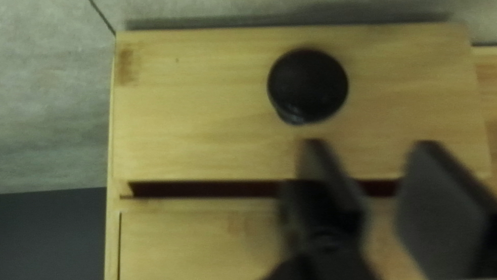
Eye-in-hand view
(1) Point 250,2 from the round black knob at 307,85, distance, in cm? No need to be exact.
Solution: From point 250,2 to the round black knob at 307,85 it is 5 cm.
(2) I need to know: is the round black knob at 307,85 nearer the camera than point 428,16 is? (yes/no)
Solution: Yes.
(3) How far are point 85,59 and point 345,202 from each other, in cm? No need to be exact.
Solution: Measured in 3D, the distance from point 85,59 to point 345,202 is 20 cm.
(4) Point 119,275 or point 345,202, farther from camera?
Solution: Of point 119,275 and point 345,202, the camera is farther from point 119,275.
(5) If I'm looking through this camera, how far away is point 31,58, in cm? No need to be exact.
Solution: Point 31,58 lies at roughly 28 cm from the camera.
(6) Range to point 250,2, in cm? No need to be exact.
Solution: The camera is separated from point 250,2 by 24 cm.
